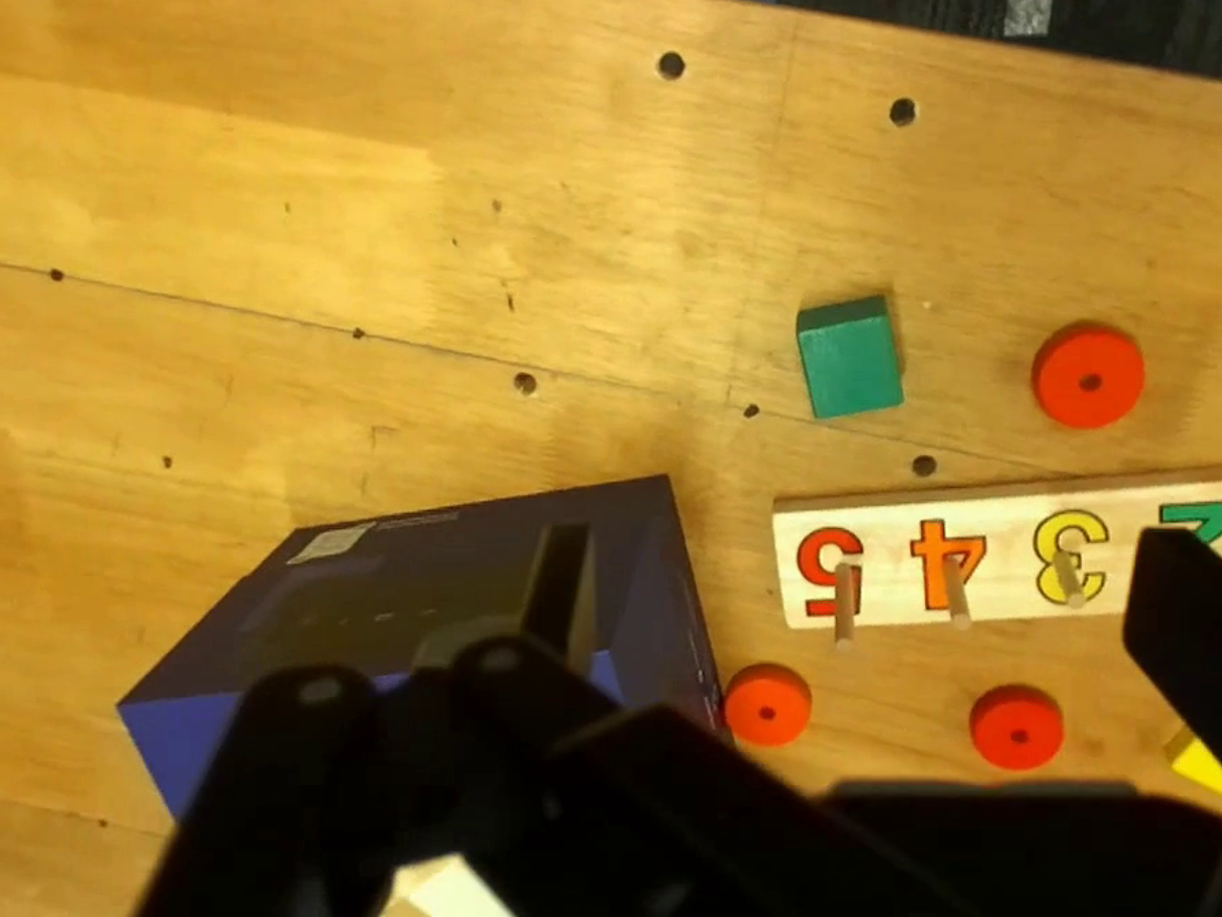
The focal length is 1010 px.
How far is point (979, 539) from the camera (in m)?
0.384
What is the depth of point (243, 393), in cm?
42.1
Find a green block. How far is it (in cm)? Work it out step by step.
Location: (841, 330)
Edges: (839, 304), (860, 411)
Span in the image = √((860 - 839)² + (411 - 304)²) = 109 px
Real span ≈ 3.8 cm
Depth = focal length · real span / span in the image = 1010 · 3.8 / 109 = 35.2 cm
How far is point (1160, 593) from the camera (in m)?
0.150
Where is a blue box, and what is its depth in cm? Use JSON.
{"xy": [382, 584], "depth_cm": 37.1}
